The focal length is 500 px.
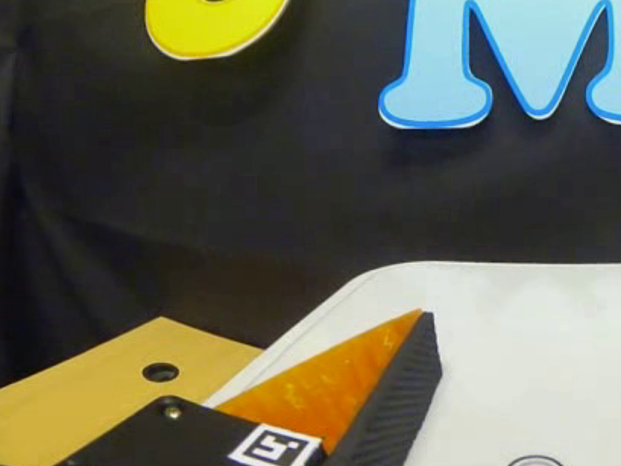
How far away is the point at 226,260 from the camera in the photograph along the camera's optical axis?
2.079 ft

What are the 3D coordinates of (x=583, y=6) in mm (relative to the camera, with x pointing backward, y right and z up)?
(-315, 218, 216)

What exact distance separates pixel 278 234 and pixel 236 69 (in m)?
0.213

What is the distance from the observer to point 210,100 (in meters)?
0.560

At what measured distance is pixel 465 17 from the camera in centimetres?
37.3

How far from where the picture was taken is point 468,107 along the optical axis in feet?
1.303

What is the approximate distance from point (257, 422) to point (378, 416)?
2.9 centimetres

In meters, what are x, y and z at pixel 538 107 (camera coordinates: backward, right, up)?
(-0.365, 0.191, 0.121)

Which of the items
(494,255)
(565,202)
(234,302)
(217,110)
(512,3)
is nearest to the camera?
(512,3)

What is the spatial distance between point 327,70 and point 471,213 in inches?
8.56

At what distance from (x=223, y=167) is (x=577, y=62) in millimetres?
415

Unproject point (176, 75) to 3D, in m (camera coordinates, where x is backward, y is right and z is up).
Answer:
(-0.578, -0.185, 0.202)

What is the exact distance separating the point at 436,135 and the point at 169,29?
37.7cm

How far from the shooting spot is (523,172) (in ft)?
1.320

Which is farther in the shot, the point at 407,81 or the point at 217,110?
the point at 217,110

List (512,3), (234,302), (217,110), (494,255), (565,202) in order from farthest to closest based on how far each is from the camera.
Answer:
(234,302), (217,110), (494,255), (565,202), (512,3)

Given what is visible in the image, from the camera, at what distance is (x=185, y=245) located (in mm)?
665

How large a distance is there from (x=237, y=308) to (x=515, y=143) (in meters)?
0.449

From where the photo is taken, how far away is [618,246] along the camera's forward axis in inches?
15.43

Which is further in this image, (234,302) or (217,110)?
(234,302)

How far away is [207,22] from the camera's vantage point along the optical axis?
51.9 centimetres

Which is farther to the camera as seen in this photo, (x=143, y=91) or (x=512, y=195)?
(x=143, y=91)

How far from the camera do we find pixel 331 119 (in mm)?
485
